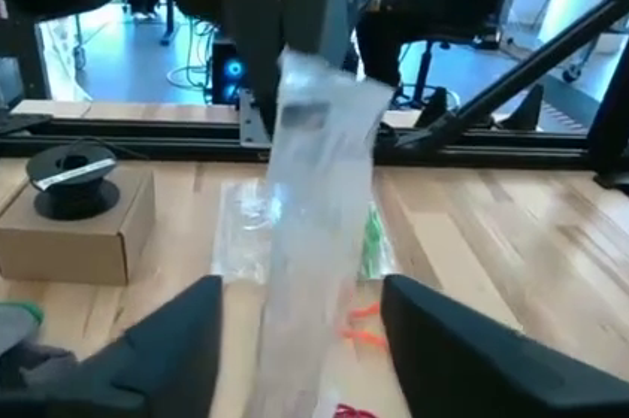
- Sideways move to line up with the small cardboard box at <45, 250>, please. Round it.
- About 18 cm left, I think.
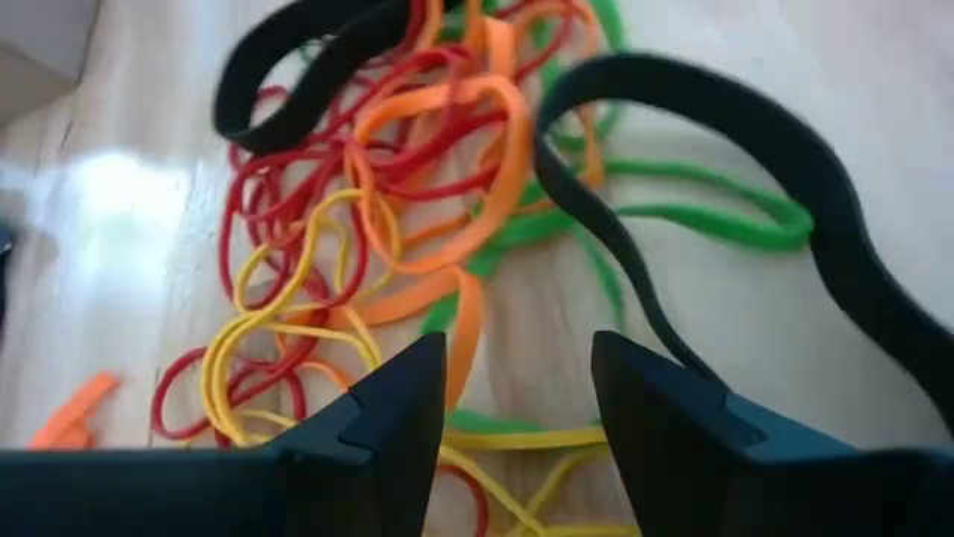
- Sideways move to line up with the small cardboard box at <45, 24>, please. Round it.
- About 24 cm left, I think.
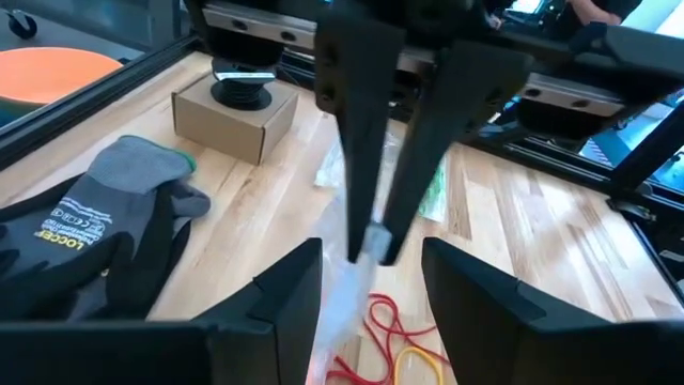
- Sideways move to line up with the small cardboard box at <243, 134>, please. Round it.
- About 12 cm left, I think.
